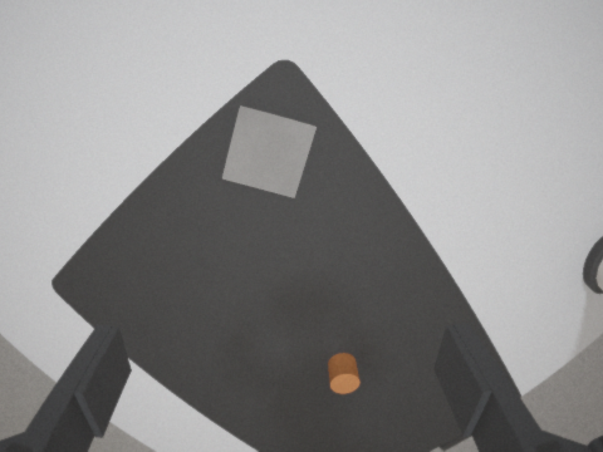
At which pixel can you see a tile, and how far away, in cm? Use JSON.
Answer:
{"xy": [268, 151], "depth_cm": 35.1}

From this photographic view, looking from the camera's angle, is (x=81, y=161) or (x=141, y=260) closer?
(x=81, y=161)

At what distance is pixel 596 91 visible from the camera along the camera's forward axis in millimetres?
330

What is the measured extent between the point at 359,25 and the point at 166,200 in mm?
254

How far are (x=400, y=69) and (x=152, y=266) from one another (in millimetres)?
331

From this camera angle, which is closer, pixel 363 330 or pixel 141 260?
pixel 141 260

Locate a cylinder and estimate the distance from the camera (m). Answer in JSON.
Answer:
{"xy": [343, 373], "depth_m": 0.426}

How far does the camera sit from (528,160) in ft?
1.193

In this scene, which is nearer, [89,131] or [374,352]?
[89,131]

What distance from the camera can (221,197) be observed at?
14.67 inches

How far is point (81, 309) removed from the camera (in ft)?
1.398

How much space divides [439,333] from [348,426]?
209 mm

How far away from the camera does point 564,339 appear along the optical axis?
476 millimetres

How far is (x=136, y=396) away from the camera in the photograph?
49.2 cm

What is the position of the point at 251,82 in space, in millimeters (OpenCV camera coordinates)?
(-44, -131, 328)

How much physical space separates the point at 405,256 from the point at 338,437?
12.98 inches

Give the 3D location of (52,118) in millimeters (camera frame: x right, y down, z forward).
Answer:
(-261, -114, 330)

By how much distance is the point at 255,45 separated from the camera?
1.034 ft

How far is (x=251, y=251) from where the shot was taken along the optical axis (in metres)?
0.398
